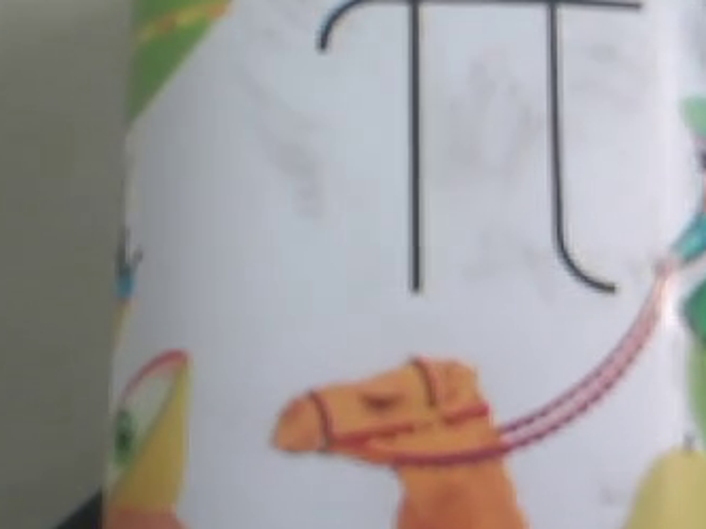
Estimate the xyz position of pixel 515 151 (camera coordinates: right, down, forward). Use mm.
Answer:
(13, -9, 81)

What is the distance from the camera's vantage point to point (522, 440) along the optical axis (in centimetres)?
7.7

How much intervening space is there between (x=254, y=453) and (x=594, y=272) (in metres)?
0.029

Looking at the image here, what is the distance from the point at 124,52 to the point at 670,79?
0.353 ft

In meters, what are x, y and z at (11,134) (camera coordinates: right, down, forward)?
(-0.053, -0.020, 0.171)

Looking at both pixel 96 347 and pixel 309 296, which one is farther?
pixel 96 347

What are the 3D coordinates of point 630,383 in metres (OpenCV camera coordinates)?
(0.021, 0.009, 0.079)

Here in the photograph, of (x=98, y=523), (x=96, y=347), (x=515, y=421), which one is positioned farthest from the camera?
(x=96, y=347)

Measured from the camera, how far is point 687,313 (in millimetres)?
82

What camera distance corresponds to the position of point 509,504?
7.7 cm

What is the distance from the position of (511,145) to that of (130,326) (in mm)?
35

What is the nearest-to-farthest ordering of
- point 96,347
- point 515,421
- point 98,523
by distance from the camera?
point 515,421, point 98,523, point 96,347

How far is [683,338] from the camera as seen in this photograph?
0.081m

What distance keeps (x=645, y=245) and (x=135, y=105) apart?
0.045 meters

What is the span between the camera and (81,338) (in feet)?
0.532

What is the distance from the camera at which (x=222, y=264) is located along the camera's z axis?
0.271ft

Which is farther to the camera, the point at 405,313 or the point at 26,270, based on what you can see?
the point at 26,270

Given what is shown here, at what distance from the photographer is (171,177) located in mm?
87

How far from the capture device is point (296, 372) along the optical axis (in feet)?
0.260

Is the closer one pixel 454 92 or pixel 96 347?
pixel 454 92

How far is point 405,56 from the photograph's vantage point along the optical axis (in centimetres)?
8.2

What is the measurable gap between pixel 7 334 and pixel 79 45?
4.7cm

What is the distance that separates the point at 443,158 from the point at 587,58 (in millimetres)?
15
